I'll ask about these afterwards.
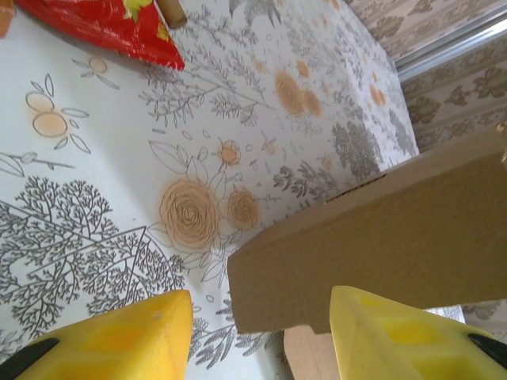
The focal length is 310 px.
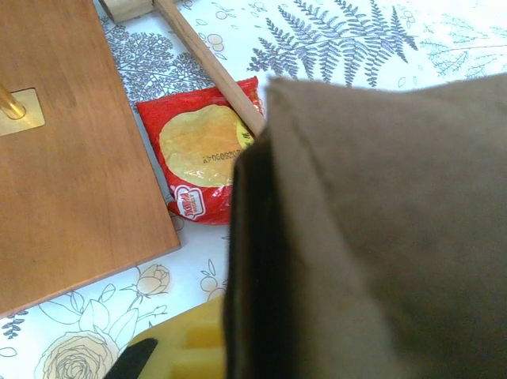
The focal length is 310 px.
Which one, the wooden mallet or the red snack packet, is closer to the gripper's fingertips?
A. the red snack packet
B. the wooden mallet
A
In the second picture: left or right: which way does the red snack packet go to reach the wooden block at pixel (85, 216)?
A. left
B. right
A
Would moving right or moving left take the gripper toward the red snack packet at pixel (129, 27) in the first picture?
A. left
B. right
A
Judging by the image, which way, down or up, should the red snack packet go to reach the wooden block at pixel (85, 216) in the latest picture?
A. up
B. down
B
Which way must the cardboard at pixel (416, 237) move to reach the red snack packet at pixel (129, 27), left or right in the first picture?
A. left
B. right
A
